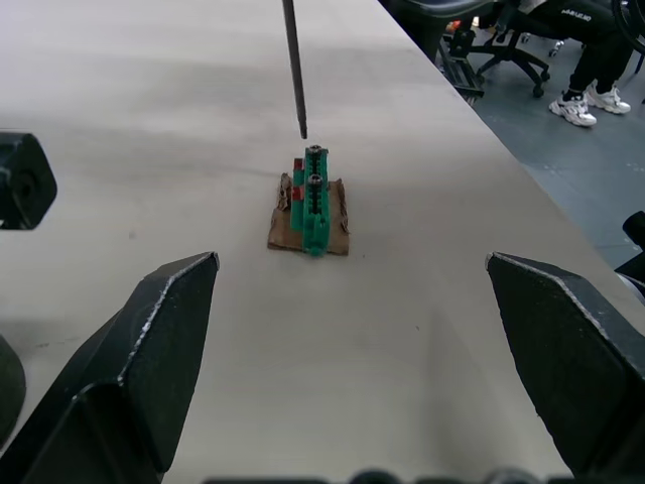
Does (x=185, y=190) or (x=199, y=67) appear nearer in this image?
(x=185, y=190)

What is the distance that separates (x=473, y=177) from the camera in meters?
0.179

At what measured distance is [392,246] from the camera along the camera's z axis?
14.1cm

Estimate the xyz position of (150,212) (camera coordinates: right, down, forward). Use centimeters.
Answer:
(-6.0, -0.9, 14.0)

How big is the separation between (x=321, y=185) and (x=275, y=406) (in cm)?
7.2

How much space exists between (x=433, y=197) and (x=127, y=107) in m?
0.151

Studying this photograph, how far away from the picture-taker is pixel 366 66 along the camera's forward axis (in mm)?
267

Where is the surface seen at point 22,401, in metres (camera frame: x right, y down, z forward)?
(-0.068, 0.037, 0.090)

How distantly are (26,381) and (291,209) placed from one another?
8.6cm

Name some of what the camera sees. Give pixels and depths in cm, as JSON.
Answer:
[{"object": "small block", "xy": [311, 208], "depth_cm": 12.9}]

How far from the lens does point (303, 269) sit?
0.128 m

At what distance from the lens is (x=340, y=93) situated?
23.0cm

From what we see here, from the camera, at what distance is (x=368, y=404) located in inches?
3.85

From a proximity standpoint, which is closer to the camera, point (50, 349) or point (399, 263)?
point (50, 349)

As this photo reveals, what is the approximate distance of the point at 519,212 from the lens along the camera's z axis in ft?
0.534

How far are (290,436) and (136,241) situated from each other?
80mm

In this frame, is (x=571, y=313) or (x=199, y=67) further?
(x=199, y=67)

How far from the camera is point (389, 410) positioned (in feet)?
0.318
